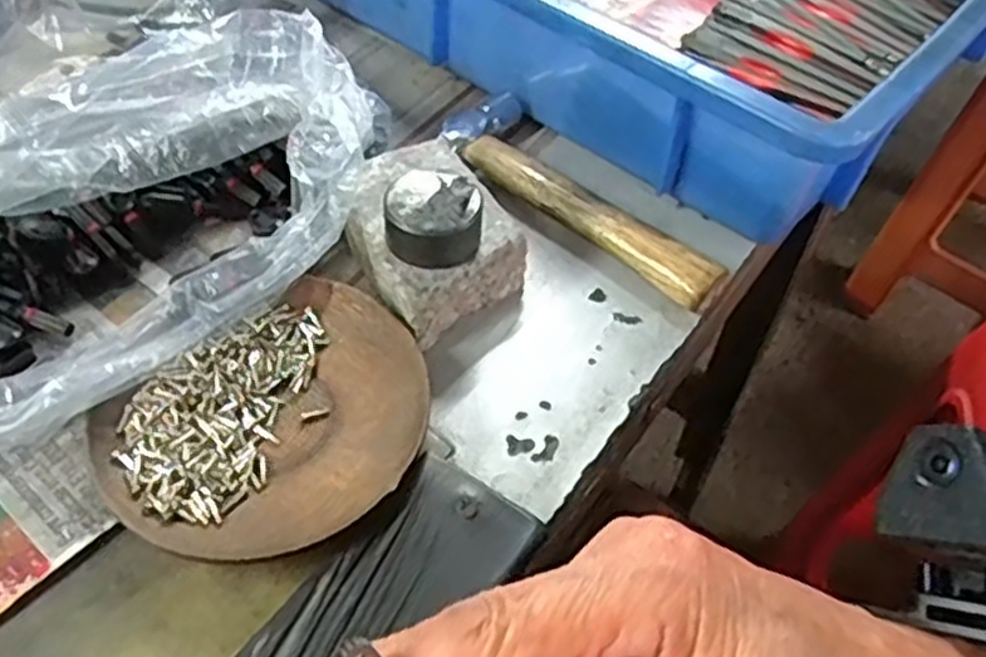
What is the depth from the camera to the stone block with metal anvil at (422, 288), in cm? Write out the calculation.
Opposite edges: (383, 153), (483, 309)
Physical span across the view ≈ 7.7 cm
Span in the image = sqrt((483 - 383)^2 + (309 - 153)^2) = 185 px
Focal length ≈ 850 px
Depth = focal length * physical span / span in the image = 850 * 7.7 / 185 = 35.4 cm
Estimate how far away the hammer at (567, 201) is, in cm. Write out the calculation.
Opposite edges: (466, 109), (705, 305)
Physical span across the view ≈ 14.4 cm
Span in the image = sqrt((705 - 466)^2 + (305 - 109)^2) = 309 px
Depth = focal length * physical span / span in the image = 850 * 14.4 / 309 = 39.6 cm
